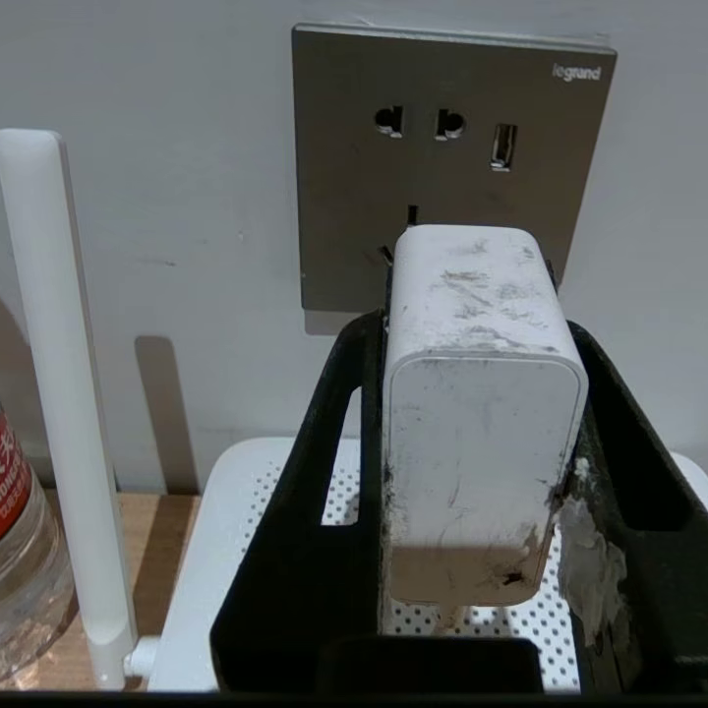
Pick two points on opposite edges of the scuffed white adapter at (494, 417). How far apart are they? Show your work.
Real span ≈ 3.1 cm
Endpoints: (383, 415), (581, 420)
Apparent span = √((581 - 383)² + (420 - 415)²) = 198 px
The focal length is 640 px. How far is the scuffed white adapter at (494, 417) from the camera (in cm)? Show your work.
Distance from the camera = focal length × real span / apparent span = 640 × 3.1 / 198 = 10.0 cm
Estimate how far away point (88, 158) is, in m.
0.196
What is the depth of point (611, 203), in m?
0.204
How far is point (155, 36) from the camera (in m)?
0.176
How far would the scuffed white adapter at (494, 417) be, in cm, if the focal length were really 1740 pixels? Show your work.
Distance from the camera = focal length × real span / apparent span = 1740 × 3.1 / 198 = 27.2 cm
